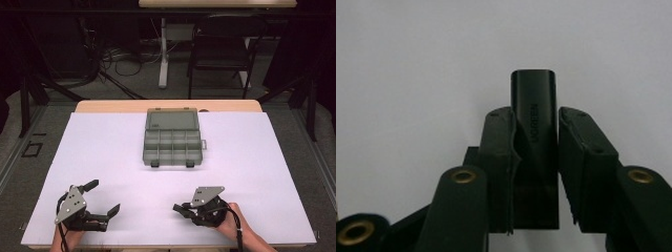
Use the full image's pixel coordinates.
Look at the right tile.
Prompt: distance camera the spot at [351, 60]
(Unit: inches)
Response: about 6 in

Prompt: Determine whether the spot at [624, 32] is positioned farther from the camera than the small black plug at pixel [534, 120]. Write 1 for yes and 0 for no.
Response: 1

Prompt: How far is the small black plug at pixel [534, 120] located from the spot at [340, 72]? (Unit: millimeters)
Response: about 123 mm

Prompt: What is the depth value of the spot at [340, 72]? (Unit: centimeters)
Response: about 16 cm

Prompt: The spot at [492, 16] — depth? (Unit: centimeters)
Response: about 18 cm

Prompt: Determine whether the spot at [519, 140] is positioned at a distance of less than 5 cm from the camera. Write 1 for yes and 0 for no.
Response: 0

